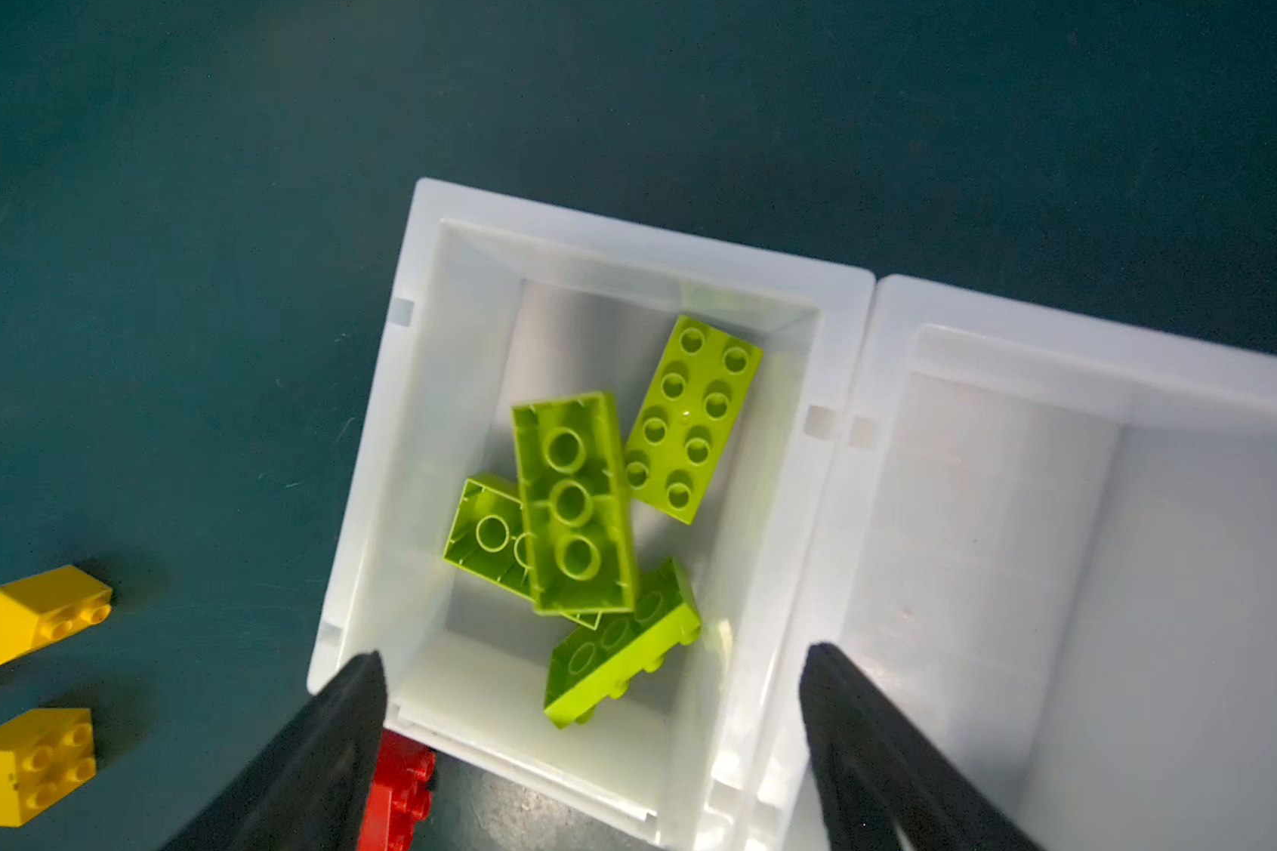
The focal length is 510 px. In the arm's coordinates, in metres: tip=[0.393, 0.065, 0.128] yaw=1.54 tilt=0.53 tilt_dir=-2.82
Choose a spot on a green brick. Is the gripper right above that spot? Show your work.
Green brick: at (693, 402)
Going straight down, the gripper lands at: (609, 566)
Offset right in the picture ≈ 0.027 m
Offset up in the picture ≈ 0.047 m
Picture right, in the arm's axes = (cos(yaw), sin(yaw)) = (cos(1.54), sin(1.54)) = (0.031, 1.000)
Picture up, in the arm's axes = (-sin(yaw), cos(yaw)) = (-1.000, 0.031)
Move = offset right × picture right + offset up × picture up = 0.027 × (0.031, 1.000) + 0.047 × (-1.000, 0.031) = (-0.046, 0.028) m
Goal = tip + move = (0.393, 0.065) + (-0.046, 0.028) = (0.347, 0.093) m
Distance to move = √((-0.046)² + 0.028²) = 0.054 m
Lined up (within 0.02 m)? 0.054 ≥ 0.02, so no
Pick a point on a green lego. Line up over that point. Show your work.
Green lego: at (597, 661)
Going straight down, the gripper lands at: (609, 566)
Offset right in the picture ≈ -0.007 m
Offset up in the picture ≈ -0.037 m
Picture right, in the arm's axes = (cos(yaw), sin(yaw)) = (cos(1.54), sin(1.54)) = (0.031, 1.000)
Picture up, in the arm's axes = (-sin(yaw), cos(yaw)) = (-1.000, 0.031)
Move = offset right × picture right + offset up × picture up = -0.007 × (0.031, 1.000) + (-0.037) × (-1.000, 0.031) = (0.037, -0.008) m
Goal = tip + move = (0.393, 0.065) + (0.037, -0.008) = (0.430, 0.057) m
Distance to move = √(0.037² + (-0.008)²) = 0.038 m
Lined up to begin with (within 0.02 m)? 0.038 ≥ 0.02, so no
